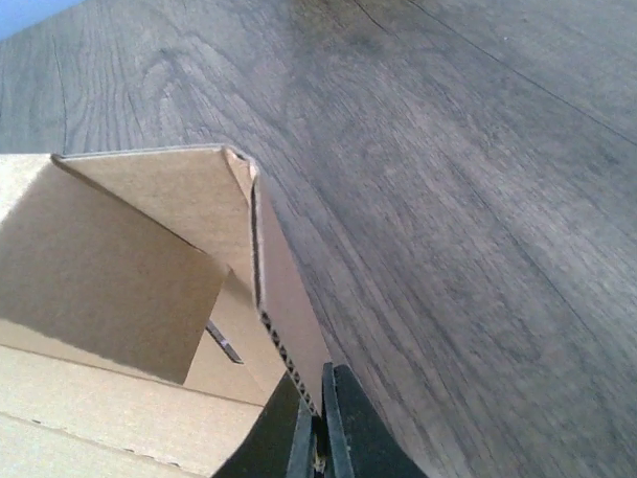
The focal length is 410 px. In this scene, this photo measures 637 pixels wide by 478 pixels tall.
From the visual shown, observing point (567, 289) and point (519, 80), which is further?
point (519, 80)

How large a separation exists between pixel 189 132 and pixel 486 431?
0.251m

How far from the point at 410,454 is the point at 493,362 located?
47mm

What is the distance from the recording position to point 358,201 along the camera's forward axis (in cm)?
21.6

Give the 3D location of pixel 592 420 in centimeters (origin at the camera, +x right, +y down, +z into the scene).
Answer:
(9.3, 6.2, 13.9)

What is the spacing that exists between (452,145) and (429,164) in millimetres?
17

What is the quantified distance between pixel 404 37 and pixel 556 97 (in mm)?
114

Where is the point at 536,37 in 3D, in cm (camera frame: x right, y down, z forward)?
(13.4, -12.5, 25.3)

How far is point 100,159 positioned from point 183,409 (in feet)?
0.455

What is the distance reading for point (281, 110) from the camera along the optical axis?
273 mm

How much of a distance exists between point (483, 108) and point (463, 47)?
0.060 m

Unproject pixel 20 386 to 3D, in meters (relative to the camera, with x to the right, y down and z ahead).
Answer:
(-0.152, 0.075, 0.202)

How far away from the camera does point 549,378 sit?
14.9 cm

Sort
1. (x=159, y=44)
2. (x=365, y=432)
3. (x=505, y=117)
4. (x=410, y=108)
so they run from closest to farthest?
(x=365, y=432)
(x=505, y=117)
(x=410, y=108)
(x=159, y=44)

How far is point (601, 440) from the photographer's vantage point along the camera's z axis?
0.136 metres

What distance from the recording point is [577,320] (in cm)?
15.8

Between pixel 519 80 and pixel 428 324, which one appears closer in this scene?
pixel 428 324

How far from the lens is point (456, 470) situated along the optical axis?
0.140 metres

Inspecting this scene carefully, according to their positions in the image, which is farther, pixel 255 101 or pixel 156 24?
pixel 156 24

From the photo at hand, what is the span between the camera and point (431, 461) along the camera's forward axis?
144mm

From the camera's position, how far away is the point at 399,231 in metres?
0.199

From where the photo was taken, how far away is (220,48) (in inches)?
13.32

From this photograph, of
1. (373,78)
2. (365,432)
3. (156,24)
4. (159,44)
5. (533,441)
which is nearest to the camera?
(365,432)
